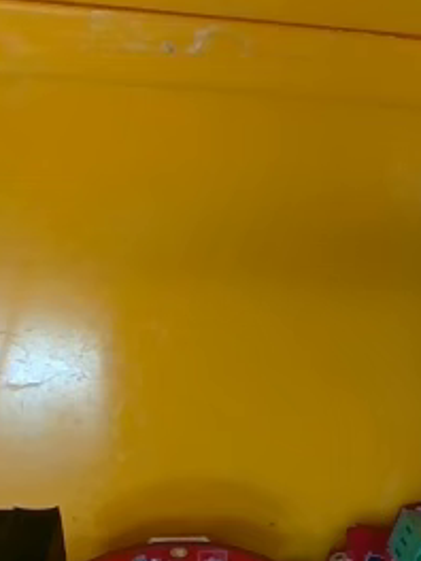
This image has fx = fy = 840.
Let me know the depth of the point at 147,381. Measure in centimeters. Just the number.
27.8
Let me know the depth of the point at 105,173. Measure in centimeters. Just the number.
23.8
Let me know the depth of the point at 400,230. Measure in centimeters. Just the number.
25.1
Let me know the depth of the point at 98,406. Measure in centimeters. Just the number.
28.3
